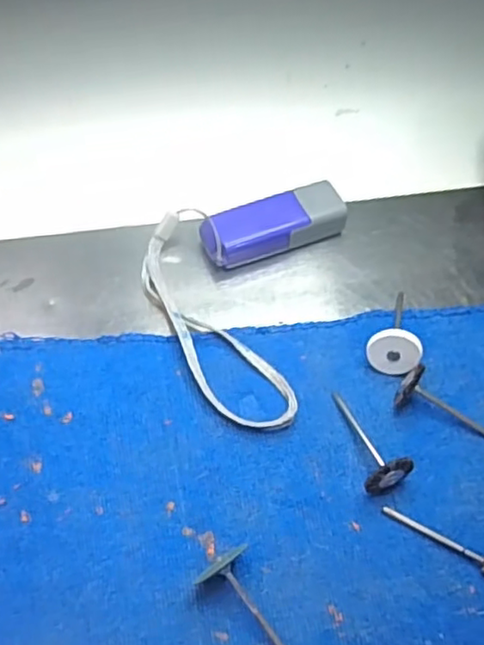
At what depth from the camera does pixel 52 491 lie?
0.710ft

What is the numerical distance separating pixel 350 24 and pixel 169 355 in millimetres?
229

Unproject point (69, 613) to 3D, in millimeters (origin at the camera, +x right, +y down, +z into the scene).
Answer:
(-57, 96, 194)

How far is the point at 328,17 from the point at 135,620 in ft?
1.08

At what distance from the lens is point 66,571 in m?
0.20

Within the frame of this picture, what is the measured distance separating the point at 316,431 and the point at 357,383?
27mm

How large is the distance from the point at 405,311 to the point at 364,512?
0.09m

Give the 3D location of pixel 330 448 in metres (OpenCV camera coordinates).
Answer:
(0.033, 0.047, 0.230)

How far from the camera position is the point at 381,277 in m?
0.28

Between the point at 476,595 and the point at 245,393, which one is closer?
the point at 476,595

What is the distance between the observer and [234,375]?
0.807 ft

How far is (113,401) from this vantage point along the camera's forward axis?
236 millimetres

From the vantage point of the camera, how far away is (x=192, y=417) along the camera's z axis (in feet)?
0.77

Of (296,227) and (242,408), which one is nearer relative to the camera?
(242,408)

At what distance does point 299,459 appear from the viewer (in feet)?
0.74

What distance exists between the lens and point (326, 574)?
8.03 inches

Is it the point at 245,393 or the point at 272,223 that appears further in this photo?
the point at 272,223

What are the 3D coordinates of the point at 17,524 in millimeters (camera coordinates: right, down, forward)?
(-78, 71, 209)

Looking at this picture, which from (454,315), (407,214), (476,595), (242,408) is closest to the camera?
(476,595)

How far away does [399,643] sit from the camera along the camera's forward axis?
193mm

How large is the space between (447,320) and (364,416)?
0.06 metres

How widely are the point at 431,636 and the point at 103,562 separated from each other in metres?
0.11

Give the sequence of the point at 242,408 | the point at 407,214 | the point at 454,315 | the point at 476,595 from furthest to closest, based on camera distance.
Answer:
the point at 407,214, the point at 454,315, the point at 242,408, the point at 476,595
